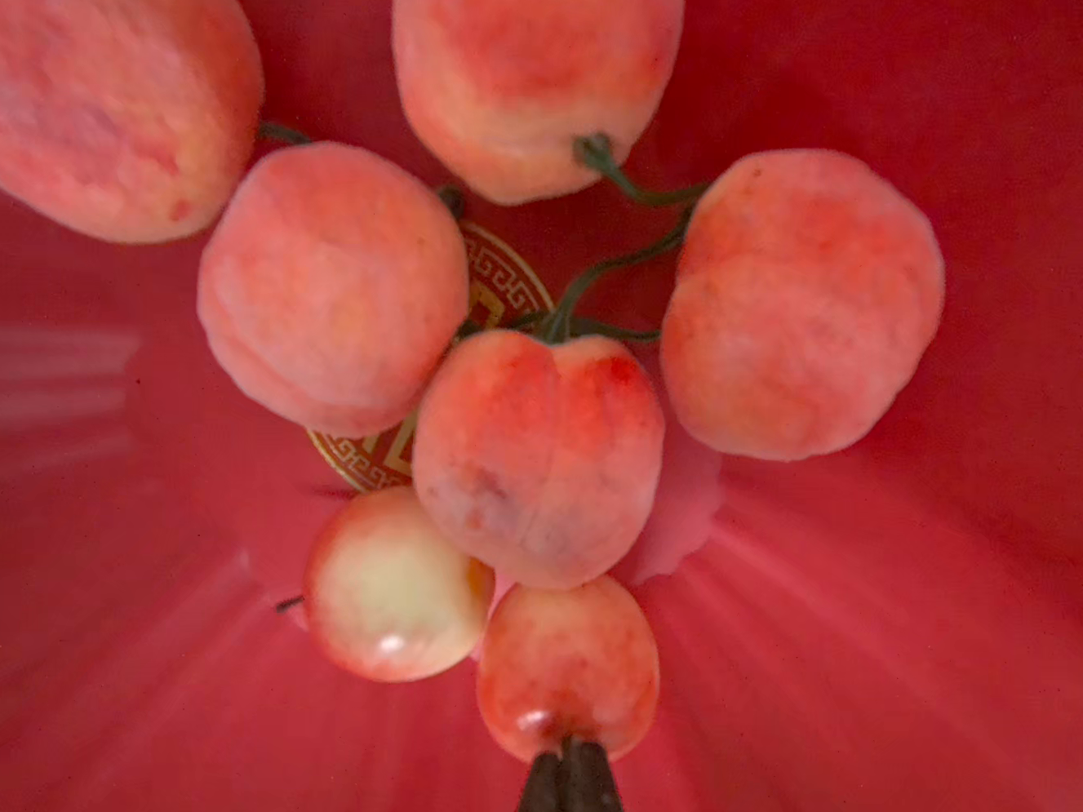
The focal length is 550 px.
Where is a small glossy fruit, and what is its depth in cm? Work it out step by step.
Position in the image: (567, 667)
Endpoints: (477, 671), (659, 664)
Apparent size = sqrt((659 - 477)**2 + (671 - 664)**2) = 182 px
Physical size ~ 3.4 cm
Distance = focal length * physical size / apparent size = 550 * 3.4 / 182 = 10.3 cm
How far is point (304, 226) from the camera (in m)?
0.07
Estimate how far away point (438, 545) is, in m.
0.10
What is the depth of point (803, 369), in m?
0.07
